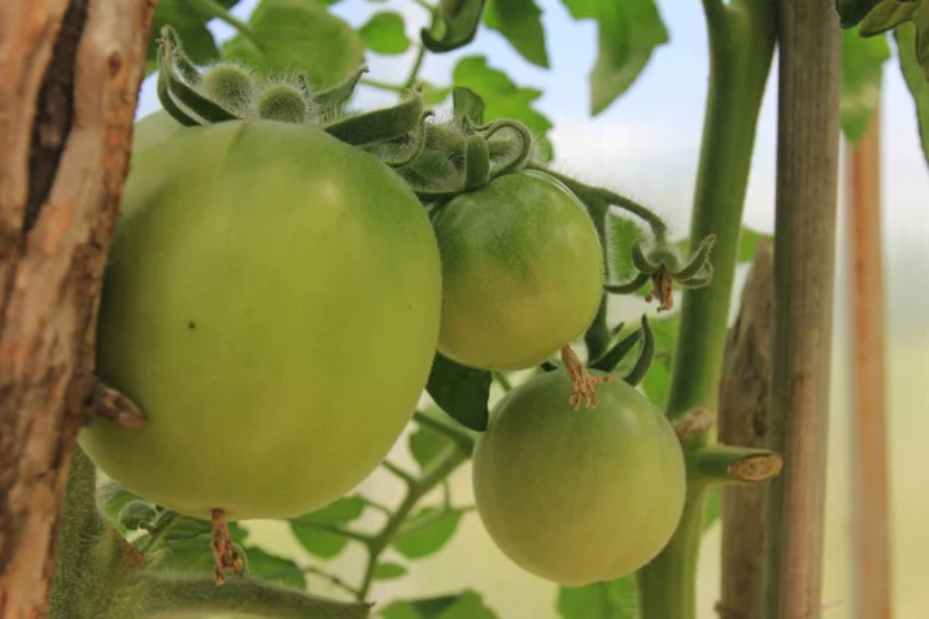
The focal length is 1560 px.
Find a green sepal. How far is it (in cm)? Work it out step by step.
Position in the image: (380, 123)
Endpoints: (329, 133), (421, 110)
Size in pixels = sqrt((421 - 329)^2 + (133 - 110)^2) = 95 px
True size ≈ 1.6 cm
Depth = focal length * true size / size in pixels = 1560 * 1.6 / 95 = 26.3 cm
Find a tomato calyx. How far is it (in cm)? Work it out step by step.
Position in the image: (285, 104)
Endpoints: (158, 76), (425, 135)
Size in pixels = sqrt((425 - 158)^2 + (135 - 76)^2) = 273 px
True size ≈ 4.7 cm
Depth = focal length * true size / size in pixels = 1560 * 4.7 / 273 = 26.9 cm
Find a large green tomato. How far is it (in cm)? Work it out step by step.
Position in the image: (263, 319)
Endpoints: (223, 508), (304, 127)
Size in pixels = sqrt((304 - 223)^2 + (508 - 127)^2) = 390 px
True size ≈ 6.0 cm
Depth = focal length * true size / size in pixels = 1560 * 6.0 / 390 = 24.0 cm
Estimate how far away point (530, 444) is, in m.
0.353
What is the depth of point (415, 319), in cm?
25.2
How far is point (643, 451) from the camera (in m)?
0.354
